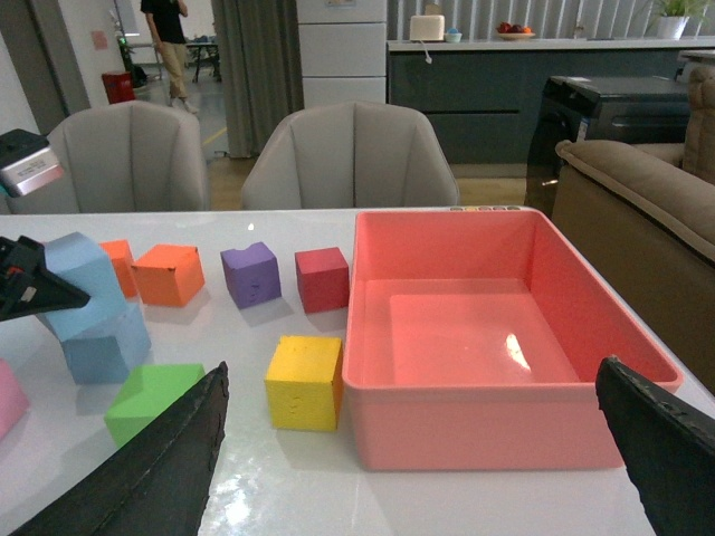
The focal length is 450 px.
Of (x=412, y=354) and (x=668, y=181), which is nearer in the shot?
(x=412, y=354)

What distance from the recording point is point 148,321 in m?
0.569

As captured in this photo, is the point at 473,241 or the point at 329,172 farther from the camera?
the point at 329,172

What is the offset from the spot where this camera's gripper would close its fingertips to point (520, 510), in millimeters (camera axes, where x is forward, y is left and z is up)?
(241, -117, -162)

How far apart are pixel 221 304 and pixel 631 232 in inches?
47.07

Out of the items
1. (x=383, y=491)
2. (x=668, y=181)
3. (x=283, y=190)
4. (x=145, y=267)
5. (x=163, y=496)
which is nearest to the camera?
(x=163, y=496)

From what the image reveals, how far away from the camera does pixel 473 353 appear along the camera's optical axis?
0.498m

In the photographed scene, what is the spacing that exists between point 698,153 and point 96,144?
1797 millimetres

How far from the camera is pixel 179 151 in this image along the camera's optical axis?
1.023 metres

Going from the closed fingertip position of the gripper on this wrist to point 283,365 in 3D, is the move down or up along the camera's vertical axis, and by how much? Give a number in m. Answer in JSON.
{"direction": "down", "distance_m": 0.060}

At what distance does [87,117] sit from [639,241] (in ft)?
4.848

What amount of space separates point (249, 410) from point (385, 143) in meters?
0.768

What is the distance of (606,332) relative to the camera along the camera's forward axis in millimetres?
410

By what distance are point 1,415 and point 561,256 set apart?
23.45 inches

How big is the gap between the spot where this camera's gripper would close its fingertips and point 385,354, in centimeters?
40.8

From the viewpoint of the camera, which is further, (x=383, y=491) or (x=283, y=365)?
(x=283, y=365)

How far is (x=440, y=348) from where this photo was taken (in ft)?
1.664

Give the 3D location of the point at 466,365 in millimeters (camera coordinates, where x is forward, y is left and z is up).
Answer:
(482, -117, -100)

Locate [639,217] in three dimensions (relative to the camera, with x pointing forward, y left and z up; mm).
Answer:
(1242, -791, 158)

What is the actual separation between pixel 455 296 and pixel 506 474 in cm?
26.7

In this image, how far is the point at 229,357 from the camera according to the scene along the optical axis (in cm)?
50.7

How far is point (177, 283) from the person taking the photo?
57.1cm

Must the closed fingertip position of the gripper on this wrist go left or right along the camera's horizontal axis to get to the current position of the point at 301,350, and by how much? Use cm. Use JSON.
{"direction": "left", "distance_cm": 6.1}

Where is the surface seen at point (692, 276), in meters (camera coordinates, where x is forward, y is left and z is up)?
(1.042, -0.789, -0.007)

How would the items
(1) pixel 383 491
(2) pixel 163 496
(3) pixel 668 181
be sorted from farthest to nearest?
(3) pixel 668 181, (1) pixel 383 491, (2) pixel 163 496

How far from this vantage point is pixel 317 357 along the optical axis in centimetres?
40.2

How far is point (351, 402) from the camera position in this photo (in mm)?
326
